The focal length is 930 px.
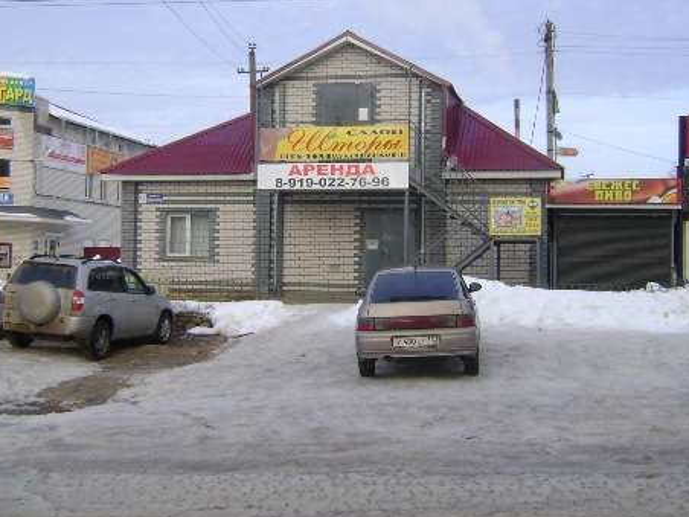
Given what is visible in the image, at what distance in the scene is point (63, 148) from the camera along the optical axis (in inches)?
1663

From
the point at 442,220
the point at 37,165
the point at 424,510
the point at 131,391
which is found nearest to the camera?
the point at 424,510

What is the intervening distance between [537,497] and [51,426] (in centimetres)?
539

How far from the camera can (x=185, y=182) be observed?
1009 inches

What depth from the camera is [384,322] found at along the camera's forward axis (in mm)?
12183

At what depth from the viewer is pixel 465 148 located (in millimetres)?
25571

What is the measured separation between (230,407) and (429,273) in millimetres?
3800

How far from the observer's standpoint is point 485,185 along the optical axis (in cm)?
2463

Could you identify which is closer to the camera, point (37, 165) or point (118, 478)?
point (118, 478)

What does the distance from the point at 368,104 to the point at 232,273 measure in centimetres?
589

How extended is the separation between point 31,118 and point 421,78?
21485 millimetres

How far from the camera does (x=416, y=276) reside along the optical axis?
13.0 metres

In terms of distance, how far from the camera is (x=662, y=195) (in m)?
25.9

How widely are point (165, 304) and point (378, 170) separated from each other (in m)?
6.99

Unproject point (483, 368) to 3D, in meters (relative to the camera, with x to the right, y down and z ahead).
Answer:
(1.95, 1.53, 12.97)

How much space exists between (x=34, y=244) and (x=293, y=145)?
2202 cm

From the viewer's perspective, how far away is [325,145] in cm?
2222

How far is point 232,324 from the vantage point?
59.9ft

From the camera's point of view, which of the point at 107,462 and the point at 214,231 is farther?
the point at 214,231

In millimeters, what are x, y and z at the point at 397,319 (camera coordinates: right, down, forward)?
(688, 799, 12155)

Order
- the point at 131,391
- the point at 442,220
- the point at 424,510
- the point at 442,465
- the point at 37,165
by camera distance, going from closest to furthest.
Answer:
the point at 424,510, the point at 442,465, the point at 131,391, the point at 442,220, the point at 37,165

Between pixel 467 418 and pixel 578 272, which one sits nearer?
pixel 467 418

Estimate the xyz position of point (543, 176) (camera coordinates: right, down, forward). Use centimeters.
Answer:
(514, -213, 2411)
